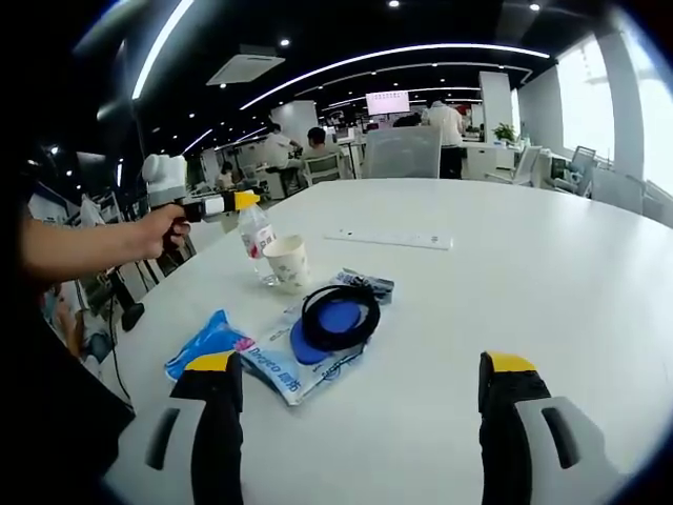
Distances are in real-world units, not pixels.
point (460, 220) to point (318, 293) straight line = 40.7 cm
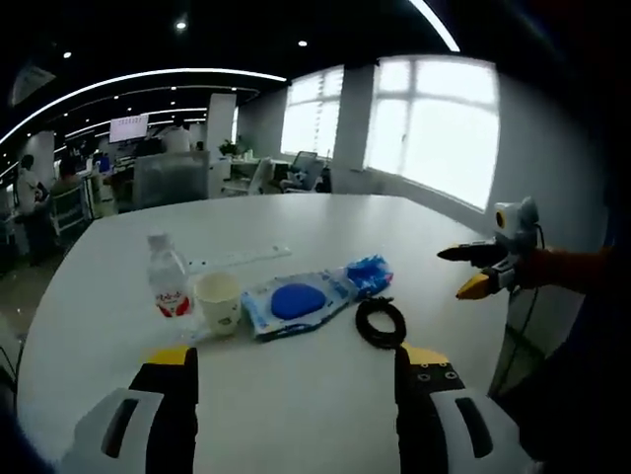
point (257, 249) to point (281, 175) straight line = 263.7 cm
